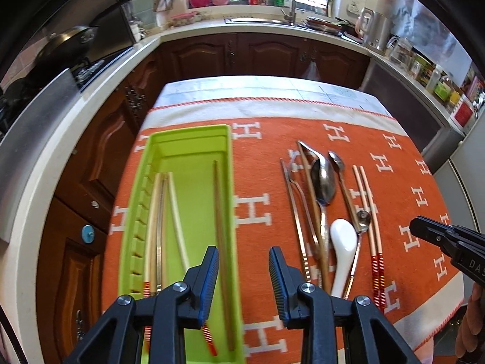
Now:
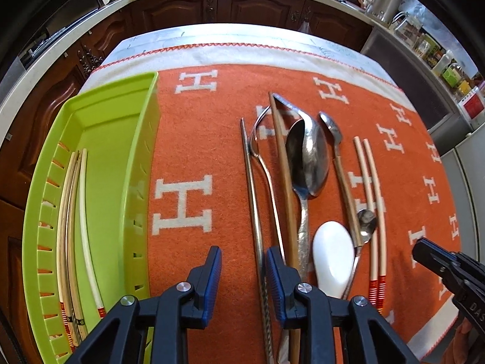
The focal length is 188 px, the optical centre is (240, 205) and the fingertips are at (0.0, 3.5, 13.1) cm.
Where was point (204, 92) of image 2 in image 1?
[254, 139]
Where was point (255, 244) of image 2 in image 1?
[297, 232]
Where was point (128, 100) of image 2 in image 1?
[204, 141]
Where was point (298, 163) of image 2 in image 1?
[318, 185]
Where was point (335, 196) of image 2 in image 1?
[342, 204]
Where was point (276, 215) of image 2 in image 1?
[308, 215]
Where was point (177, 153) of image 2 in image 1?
[243, 180]
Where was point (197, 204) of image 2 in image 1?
[261, 209]
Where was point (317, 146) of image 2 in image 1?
[328, 174]
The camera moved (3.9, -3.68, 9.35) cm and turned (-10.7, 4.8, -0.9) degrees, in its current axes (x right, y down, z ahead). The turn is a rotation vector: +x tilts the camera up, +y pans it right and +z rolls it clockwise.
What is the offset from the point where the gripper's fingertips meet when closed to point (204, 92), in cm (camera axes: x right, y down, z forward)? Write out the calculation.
Match in image 1: (254, 139)
Lens distortion: too large to triangulate
Depth ≈ 17.3 cm
Right of the camera ≈ -3.9 cm
Down from the camera ≈ -12.1 cm
From the fingertips = (right, down, depth) - fingertips = (-3.9, -12.1, 17.3) - (0.0, 3.5, 13.1) = (-3.9, -15.6, 4.2) cm
Between the fingers? no
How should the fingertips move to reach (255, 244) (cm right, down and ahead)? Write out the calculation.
Match in image 1: (297, 232)
Lens distortion: small
Corrected for the turn = (297, 232) rotated by (10.7, -4.8, 0.9) degrees = (280, 197)
Parallax in y = 197 - 244 = -47 px
Pixels from centre = 197 - 205 = -8 px
Depth = (focal length * move down - pixels from centre * move ahead) / parallax = (188 * (-3.68) - (-8) * 9.35) / (-47) = (-691.84 - (-74.8)) / (-47) = -617.04 / (-47) = 13.1 cm
Right of the camera = (x - centre x) * depth / focal length = (255 - 240) * 13.1 / 188 = 1.0 cm
Down from the camera = (y - centre y) * depth / focal length = (244 - 205) * 13.1 / 188 = 2.7 cm
From the fingertips = (right, down, depth) - fingertips = (1.0, 2.7, 13.1) - (0.0, 3.5, 13.1) = (1.0, -0.8, 0.0) cm
Between the fingers? yes
